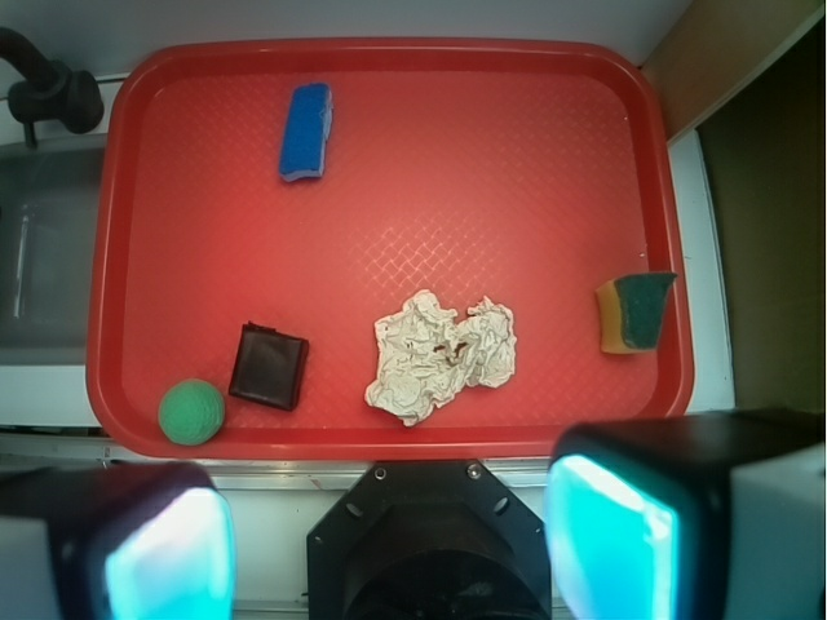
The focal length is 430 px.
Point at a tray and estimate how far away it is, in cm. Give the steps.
Pixel: (388, 57)
Opposite edges: (96, 249), (679, 249)
Size in pixels = 679 - 96 = 583 px
Physical size ~ 41.9 cm
Depth = focal length * physical size / size in pixels = 430 * 41.9 / 583 = 30.9 cm
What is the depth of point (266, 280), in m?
0.303
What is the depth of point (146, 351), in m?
0.295
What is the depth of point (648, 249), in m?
0.311
